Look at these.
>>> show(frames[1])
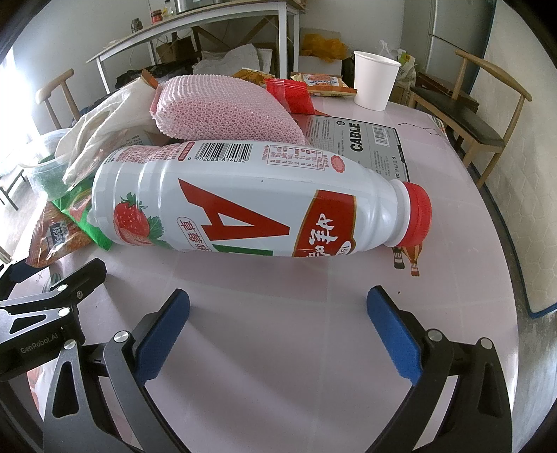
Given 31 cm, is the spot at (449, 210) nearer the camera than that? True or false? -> true
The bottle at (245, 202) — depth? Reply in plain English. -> About 8.4 cm.
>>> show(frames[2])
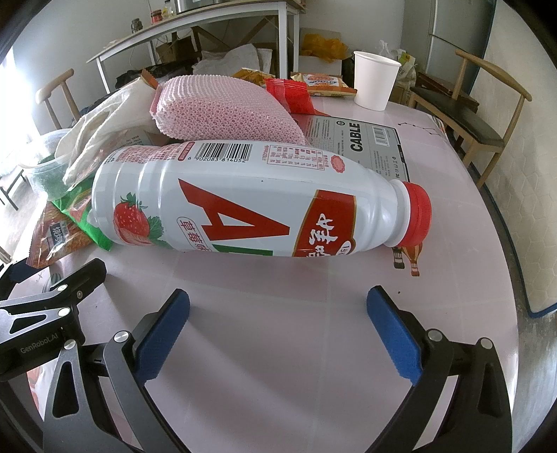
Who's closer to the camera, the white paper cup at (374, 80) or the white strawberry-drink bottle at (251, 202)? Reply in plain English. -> It looks like the white strawberry-drink bottle is nearer.
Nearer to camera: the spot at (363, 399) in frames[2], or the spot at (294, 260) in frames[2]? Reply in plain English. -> Going with the spot at (363, 399) in frames[2].
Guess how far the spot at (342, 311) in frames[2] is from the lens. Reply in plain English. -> I'd say 11.4 cm.
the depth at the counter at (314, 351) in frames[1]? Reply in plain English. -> Its depth is about 9.8 cm.
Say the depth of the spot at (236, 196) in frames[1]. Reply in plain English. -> Close to 8.4 cm.
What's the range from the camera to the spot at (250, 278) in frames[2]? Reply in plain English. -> 12.7 cm or so.
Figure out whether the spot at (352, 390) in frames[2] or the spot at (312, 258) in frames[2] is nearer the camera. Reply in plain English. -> The closer one is the spot at (352, 390) in frames[2].
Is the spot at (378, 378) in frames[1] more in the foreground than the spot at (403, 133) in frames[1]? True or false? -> true
